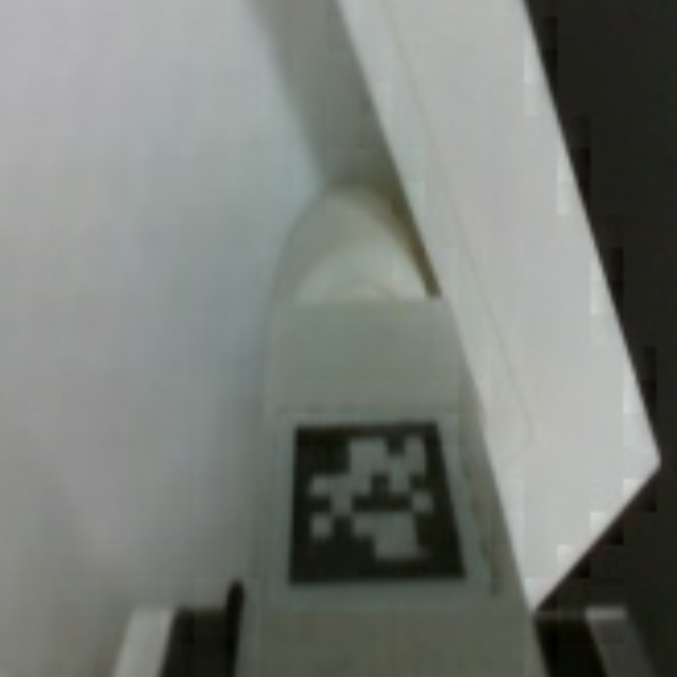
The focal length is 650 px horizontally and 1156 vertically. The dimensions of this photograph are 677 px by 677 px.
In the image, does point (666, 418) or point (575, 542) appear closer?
point (575, 542)

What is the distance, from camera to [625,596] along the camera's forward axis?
175 mm

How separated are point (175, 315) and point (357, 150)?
0.05 meters

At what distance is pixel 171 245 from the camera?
14.4 cm

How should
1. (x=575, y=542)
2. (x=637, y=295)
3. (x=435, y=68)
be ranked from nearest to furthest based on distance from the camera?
(x=435, y=68) < (x=575, y=542) < (x=637, y=295)

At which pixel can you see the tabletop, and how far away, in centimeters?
(72,224), 14.2 centimeters

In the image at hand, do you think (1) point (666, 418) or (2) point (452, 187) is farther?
(1) point (666, 418)

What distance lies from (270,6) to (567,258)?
6.6 cm

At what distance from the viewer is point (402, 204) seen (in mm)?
142

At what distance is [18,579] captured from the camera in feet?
0.52

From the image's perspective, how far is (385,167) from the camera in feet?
0.47

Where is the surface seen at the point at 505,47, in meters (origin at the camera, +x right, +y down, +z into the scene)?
(0.030, -0.029, 0.116)

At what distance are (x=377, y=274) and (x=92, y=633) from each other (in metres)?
0.09

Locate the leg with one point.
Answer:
(377, 431)

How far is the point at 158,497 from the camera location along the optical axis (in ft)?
0.51

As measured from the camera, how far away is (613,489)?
0.14m

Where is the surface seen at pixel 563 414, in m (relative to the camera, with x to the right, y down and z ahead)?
(0.045, 0.009, 0.131)

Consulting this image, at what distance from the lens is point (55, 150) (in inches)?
5.46

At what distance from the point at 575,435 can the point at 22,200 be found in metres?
0.12
